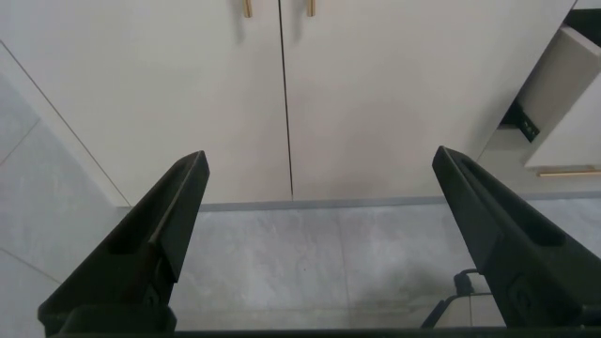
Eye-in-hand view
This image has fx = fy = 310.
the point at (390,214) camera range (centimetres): 83.2
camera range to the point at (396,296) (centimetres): 69.0
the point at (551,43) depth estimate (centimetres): 47.8
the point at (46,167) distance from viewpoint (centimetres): 54.0
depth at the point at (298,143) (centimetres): 58.5
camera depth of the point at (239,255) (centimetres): 74.9
